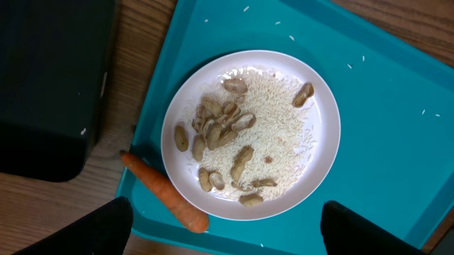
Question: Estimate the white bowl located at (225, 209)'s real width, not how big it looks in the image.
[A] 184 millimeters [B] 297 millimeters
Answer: [A] 184 millimeters

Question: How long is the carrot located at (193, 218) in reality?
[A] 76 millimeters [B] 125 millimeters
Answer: [B] 125 millimeters

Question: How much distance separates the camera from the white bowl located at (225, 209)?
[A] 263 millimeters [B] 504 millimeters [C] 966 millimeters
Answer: [A] 263 millimeters

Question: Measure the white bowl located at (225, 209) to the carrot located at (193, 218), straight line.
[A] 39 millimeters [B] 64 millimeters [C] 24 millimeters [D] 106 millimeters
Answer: [A] 39 millimeters

